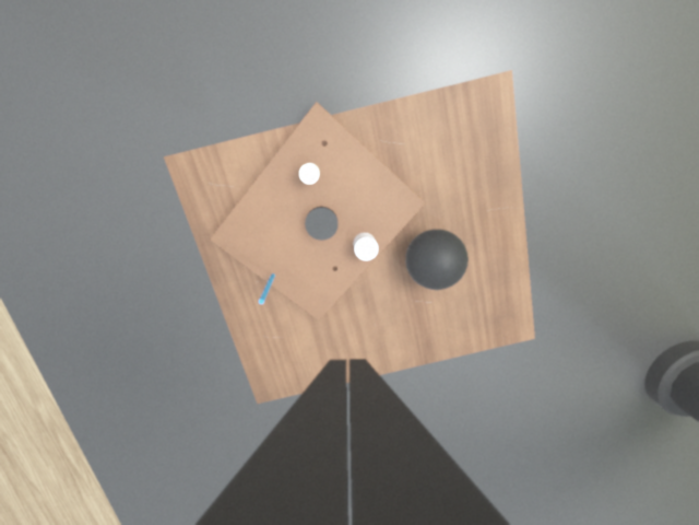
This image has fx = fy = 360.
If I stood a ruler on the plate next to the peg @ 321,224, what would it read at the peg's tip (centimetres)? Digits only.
0.8

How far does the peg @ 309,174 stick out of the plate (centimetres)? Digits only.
2.1

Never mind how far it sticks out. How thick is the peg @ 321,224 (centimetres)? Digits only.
3.0

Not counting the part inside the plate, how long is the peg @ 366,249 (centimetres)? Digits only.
2.1

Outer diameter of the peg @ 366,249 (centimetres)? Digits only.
2.1

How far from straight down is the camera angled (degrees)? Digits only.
18

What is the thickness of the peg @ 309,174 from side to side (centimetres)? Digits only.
1.6

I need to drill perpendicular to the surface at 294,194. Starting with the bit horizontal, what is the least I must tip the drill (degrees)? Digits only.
90

